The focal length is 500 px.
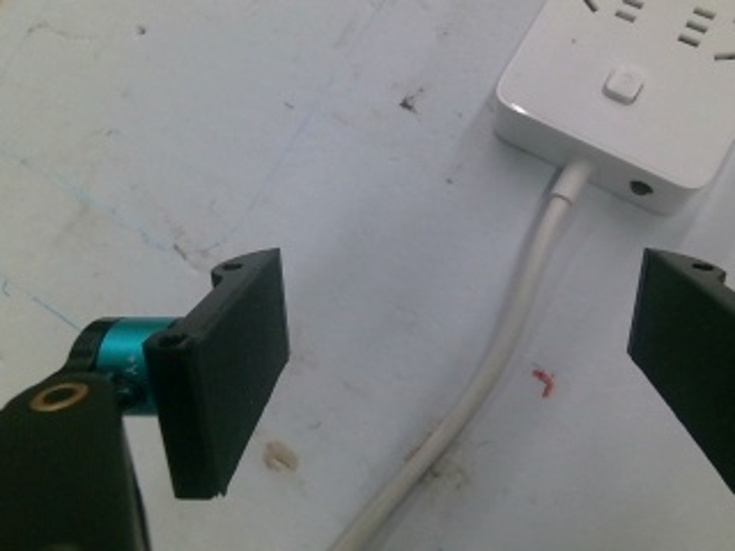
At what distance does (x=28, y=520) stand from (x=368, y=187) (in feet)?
0.620

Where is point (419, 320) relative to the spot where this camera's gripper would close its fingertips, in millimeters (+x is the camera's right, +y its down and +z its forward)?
(1, 11, 96)

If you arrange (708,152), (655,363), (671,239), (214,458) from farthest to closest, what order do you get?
(671,239), (708,152), (655,363), (214,458)

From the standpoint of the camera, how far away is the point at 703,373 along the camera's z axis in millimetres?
82

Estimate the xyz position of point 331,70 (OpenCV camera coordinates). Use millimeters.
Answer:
(-17, -99, 243)

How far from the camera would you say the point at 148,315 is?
0.790 feet

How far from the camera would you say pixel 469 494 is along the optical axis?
0.621ft

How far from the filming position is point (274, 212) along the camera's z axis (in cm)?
23.5

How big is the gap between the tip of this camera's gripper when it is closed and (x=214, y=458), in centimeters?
5.9

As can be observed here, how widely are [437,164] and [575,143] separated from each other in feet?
0.200

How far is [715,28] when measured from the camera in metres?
0.172

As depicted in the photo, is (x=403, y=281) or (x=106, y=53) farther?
(x=106, y=53)

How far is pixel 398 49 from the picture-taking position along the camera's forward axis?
23.6cm

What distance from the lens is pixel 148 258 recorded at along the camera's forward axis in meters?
0.247

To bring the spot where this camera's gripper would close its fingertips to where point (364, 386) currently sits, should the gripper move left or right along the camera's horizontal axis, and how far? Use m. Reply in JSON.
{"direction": "left", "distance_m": 0.022}

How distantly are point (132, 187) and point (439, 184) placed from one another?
153mm

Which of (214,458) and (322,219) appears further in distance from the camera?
(322,219)

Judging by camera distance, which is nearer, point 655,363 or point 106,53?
point 655,363

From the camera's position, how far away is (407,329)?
208mm

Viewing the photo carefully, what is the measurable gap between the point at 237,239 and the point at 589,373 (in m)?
0.163

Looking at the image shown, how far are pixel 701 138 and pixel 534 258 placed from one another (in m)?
0.073

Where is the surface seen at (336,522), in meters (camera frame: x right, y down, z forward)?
(-0.012, 0.098, 0.200)

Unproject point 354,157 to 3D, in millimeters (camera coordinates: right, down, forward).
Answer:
(-5, -54, 230)

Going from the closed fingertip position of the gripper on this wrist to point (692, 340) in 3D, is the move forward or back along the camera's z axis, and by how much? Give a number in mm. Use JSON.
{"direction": "back", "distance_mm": 27}

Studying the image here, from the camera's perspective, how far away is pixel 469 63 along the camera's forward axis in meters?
0.225

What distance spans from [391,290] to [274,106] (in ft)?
0.358

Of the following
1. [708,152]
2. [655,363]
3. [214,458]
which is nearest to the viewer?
[214,458]
